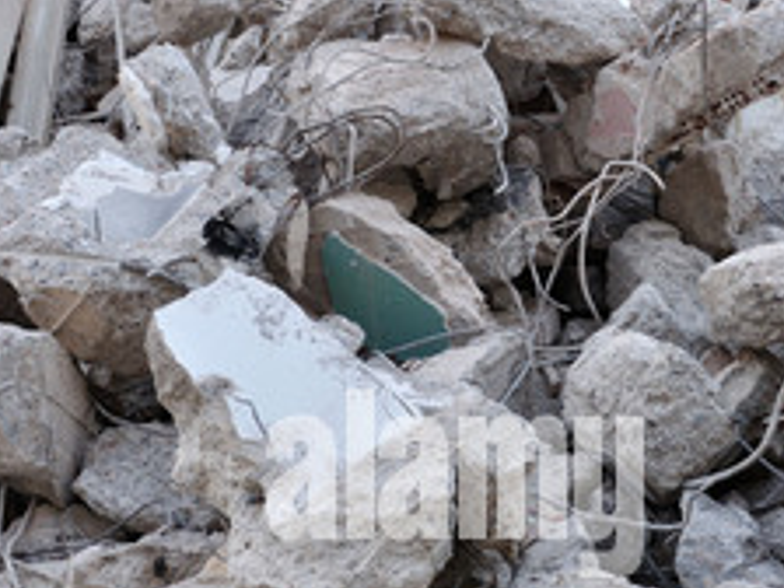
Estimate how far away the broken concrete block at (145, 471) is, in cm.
438.7
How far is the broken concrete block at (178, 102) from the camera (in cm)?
514.1
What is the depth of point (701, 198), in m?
5.473
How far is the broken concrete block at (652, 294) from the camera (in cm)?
529.7
